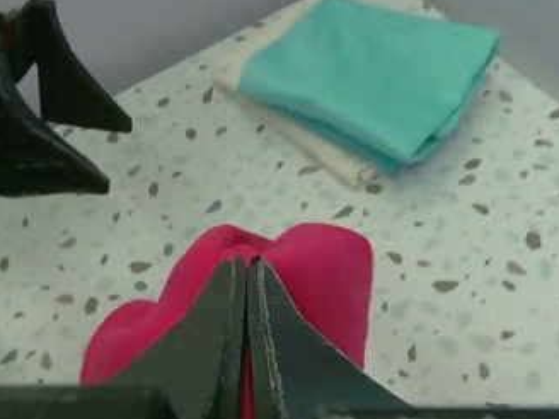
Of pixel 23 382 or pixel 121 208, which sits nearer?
pixel 23 382

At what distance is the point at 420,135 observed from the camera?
2.270 ft

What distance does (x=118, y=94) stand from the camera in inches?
37.56

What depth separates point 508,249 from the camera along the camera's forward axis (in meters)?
0.68

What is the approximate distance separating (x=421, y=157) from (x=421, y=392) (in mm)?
237

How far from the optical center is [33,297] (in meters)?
0.74

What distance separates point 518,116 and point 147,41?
1.630 ft

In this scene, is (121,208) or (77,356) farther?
(121,208)

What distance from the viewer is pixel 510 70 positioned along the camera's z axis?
0.82 metres

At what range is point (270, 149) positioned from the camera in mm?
811

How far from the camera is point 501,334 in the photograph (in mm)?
634

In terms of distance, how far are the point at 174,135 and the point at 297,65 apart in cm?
18.9

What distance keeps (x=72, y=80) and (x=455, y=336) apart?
41.4cm

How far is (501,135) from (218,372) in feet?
2.42

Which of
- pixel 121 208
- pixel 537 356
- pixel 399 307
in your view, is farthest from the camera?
pixel 121 208

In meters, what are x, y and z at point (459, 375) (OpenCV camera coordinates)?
(0.163, 0.151, 0.617)

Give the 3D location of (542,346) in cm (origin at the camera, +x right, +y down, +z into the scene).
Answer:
(24.0, 12.5, 62.1)

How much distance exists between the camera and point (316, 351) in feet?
0.31

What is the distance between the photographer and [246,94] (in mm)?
777

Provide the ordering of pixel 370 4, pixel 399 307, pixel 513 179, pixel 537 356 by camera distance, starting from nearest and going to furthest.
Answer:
pixel 537 356
pixel 399 307
pixel 513 179
pixel 370 4

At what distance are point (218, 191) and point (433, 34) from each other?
12.20 inches

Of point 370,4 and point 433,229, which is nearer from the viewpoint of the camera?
point 433,229

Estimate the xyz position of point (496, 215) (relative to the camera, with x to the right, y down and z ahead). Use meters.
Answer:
(0.226, 0.006, 0.708)
